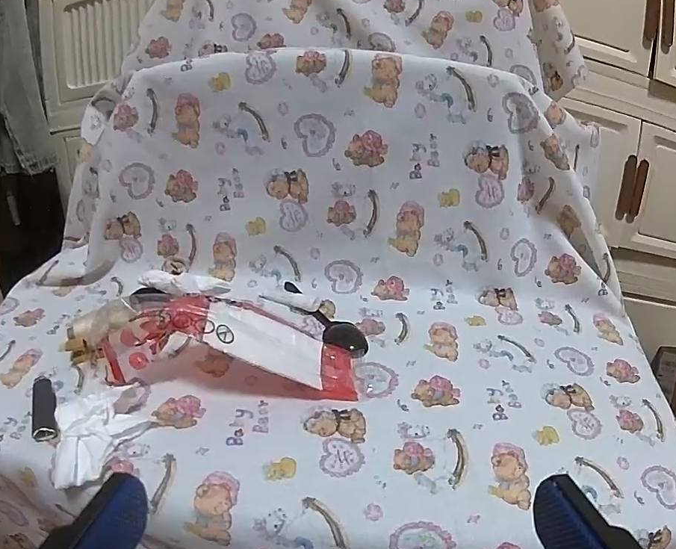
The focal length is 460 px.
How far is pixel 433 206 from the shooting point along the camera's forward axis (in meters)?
0.379

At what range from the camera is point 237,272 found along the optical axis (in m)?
0.416

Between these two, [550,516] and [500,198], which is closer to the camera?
[550,516]

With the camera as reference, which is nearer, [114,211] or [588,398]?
[588,398]

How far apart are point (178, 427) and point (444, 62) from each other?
32.4cm

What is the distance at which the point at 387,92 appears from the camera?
0.341m

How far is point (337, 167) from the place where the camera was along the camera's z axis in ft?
1.211

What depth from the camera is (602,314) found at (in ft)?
1.261

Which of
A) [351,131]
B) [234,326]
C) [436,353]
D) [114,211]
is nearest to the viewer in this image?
[234,326]

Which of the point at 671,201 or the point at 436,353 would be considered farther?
the point at 671,201

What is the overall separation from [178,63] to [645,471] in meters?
0.463

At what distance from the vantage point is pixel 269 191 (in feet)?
1.267

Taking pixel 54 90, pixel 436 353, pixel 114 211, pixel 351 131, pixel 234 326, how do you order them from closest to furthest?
pixel 234 326, pixel 436 353, pixel 351 131, pixel 114 211, pixel 54 90

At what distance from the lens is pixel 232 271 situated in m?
0.416

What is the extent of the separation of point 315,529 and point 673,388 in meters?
0.777

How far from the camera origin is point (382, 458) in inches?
9.43

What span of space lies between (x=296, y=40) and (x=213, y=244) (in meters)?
0.274

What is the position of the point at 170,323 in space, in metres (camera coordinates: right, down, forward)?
(-0.099, 0.027, 0.258)

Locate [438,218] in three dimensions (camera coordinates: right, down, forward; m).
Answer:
(0.085, -0.049, 0.382)

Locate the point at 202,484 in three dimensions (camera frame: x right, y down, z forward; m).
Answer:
(-0.073, 0.110, 0.218)

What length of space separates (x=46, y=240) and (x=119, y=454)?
0.866 metres

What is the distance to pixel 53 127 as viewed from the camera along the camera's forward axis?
0.634 meters

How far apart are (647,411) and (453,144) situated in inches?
10.14
